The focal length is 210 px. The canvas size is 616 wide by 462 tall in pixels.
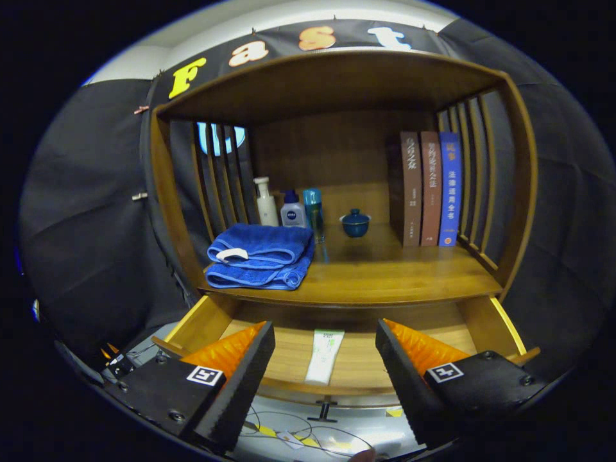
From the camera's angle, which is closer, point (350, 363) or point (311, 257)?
point (350, 363)

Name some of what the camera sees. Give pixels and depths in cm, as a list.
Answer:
- countertop (385, 276): 31.9 cm
- white tube (324, 356): 27.6 cm
- small blue lidded cup (355, 222): 45.8 cm
- wooden drawer (202, 321): 31.3 cm
- folded blue towel (260, 256): 34.3 cm

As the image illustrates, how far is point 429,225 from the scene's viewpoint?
37.4 centimetres

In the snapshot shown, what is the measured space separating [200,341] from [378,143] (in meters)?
0.644

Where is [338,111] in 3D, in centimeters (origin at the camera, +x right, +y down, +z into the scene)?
(7.1, -36.0, 46.1)

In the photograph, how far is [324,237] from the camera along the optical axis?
498 millimetres

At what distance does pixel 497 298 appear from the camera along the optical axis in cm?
20.6

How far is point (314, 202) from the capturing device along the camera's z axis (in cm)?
44.4

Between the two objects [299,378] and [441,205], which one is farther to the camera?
[441,205]

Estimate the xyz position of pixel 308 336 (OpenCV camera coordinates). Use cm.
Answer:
(-0.2, 21.6, 33.2)

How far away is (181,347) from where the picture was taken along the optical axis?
223mm

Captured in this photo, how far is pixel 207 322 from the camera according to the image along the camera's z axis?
32.5 cm

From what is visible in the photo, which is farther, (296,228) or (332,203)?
(332,203)

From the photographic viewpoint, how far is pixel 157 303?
1020 mm

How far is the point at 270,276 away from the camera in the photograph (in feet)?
1.051

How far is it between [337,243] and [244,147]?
0.405m

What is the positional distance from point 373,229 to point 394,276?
0.754 feet

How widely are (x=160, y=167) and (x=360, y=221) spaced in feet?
1.379
